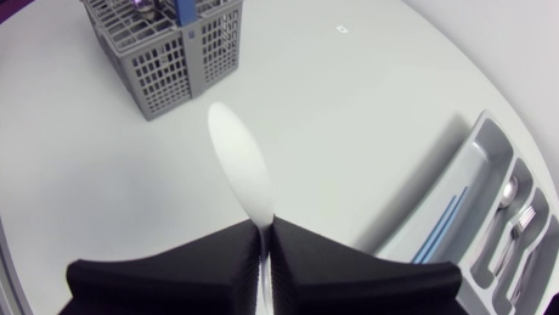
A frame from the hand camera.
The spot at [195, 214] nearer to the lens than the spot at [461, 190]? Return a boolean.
True
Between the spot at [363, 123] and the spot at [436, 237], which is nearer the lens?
Pretty sure it's the spot at [436, 237].
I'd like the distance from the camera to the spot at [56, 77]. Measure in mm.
It's roughly 320 mm from the lens.
